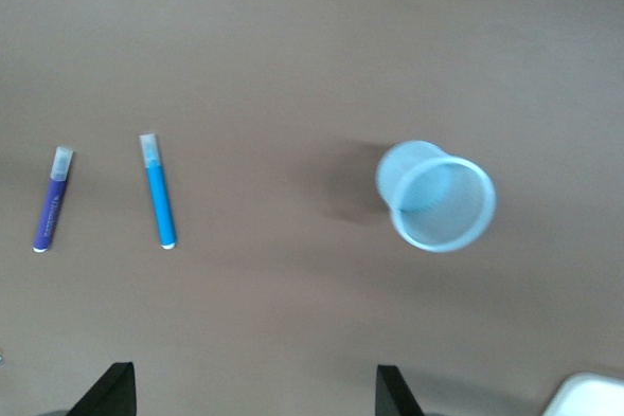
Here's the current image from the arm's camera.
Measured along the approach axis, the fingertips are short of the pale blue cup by two hundred ninety-eight millimetres.
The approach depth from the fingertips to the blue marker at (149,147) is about two hundred ninety-three millimetres.
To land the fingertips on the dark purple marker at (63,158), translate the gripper two hundred thirty millimetres to the left, one hundred millimetres up and two hundred ninety-three millimetres forward.
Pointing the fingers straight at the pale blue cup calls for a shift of one hundred eighty-two millimetres to the right and sixty millimetres up.
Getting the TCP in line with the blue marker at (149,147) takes one hundred thirty-five millimetres to the left and one hundred eleven millimetres up.
